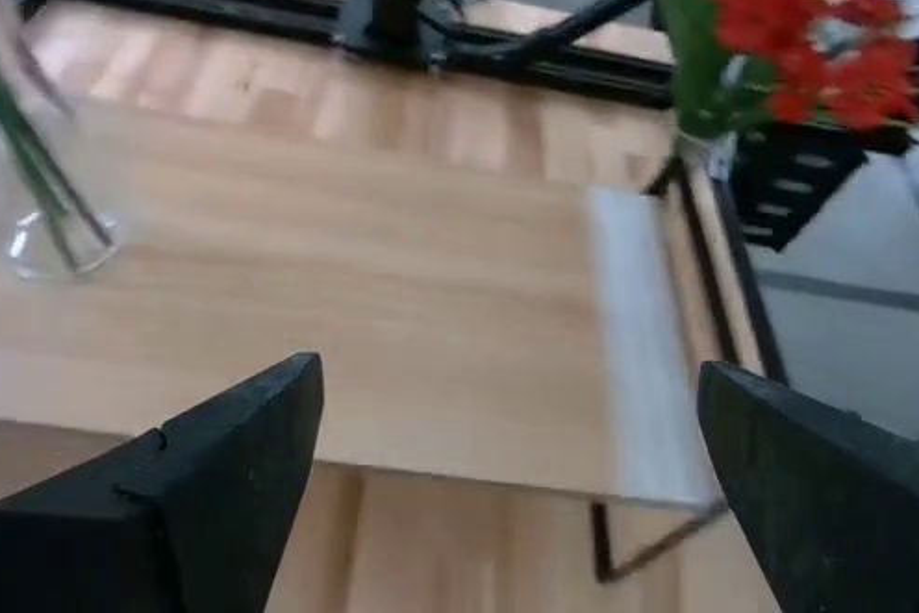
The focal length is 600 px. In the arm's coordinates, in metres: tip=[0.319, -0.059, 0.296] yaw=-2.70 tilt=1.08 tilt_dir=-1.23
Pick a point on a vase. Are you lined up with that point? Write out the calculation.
Vase: at (26, 171)
Where the gripper would land if lowered vertically: (420, 603)
Offset right in the picture ≈ -0.178 m
Offset up in the picture ≈ 0.140 m
Picture right, in the arm's axes = (cos(yaw), sin(yaw)) = (cos(-2.70), sin(-2.70)) = (-0.904, -0.427)
Picture up, in the arm's axes = (-sin(yaw), cos(yaw)) = (0.427, -0.904)
Move = offset right · picture right + offset up · picture up = -0.178 · (-0.904, -0.427) + 0.140 · (0.427, -0.904) = (0.221, -0.051) m
Goal = tip + move = (0.319, -0.059) + (0.221, -0.051) = (0.540, -0.110) m
Length of the move = √(0.221² + (-0.051)²) = 0.227 m
Lined up (within 0.02 m)? 0.227 ≥ 0.02, so no
